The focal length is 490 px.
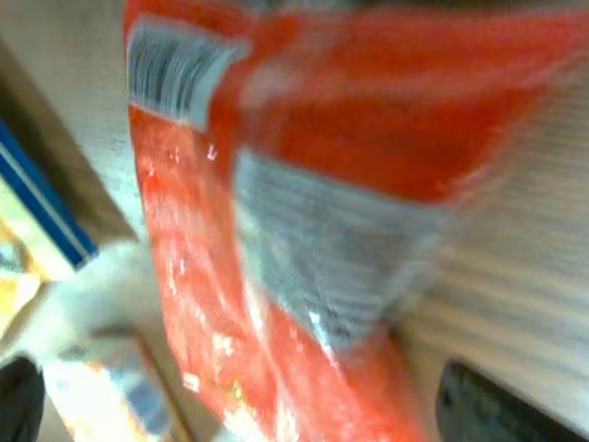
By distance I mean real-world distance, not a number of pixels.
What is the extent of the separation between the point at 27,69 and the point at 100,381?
0.448 feet

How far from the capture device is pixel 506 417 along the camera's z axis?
75 millimetres

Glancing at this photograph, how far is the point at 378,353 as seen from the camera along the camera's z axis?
0.142m

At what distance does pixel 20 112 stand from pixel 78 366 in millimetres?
116

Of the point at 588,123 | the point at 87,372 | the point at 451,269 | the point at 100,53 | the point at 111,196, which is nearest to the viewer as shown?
the point at 588,123

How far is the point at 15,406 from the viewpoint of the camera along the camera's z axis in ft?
0.259

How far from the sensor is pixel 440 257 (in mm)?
130

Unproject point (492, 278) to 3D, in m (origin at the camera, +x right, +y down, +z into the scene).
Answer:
(0.048, 0.014, 0.126)

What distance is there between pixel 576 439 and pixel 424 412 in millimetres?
88

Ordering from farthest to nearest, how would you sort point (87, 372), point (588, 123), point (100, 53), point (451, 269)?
point (87, 372)
point (100, 53)
point (451, 269)
point (588, 123)

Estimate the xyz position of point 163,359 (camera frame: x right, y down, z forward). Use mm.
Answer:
(-58, 61, 210)

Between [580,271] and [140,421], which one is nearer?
[580,271]

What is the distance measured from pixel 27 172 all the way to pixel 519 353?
0.184 m

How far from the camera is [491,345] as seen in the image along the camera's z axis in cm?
13.3

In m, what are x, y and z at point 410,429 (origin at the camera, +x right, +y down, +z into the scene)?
(0.034, 0.061, 0.149)

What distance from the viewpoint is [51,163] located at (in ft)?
0.645

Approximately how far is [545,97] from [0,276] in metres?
0.213

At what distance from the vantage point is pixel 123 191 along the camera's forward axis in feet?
0.593

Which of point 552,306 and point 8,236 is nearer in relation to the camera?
point 552,306

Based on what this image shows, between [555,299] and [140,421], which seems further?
[140,421]

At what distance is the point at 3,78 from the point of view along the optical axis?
19.1cm

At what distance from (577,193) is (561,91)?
0.072ft

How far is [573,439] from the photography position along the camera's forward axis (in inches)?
2.71
